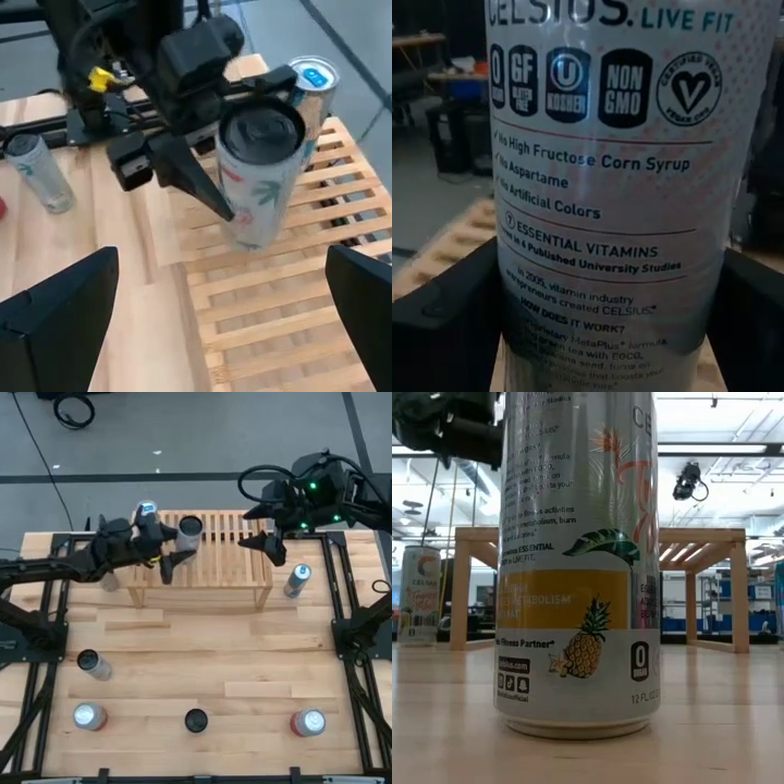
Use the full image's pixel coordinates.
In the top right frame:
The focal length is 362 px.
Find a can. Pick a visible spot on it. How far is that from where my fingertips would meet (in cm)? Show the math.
Where the fingertips would meet: pixel (608, 257), depth ≈ 11.0 cm
Can: pixel (628, 181), depth ≈ 6.0 cm
Ahead = object depth - fingertip depth = 6.0 - 11.0 = -5.0 cm
Right of the fingertips ≈ -0.1 cm
Down from the fingertips ≈ -2.1 cm
Distance = sqrt(ahead^2 + right^2 + down^2) = sqrt((-5.0)^2 + (-0.1)^2 + (-2.1)^2) = 5.4 cm
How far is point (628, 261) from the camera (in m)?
0.066
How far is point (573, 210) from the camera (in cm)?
6.4
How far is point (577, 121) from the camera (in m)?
0.058
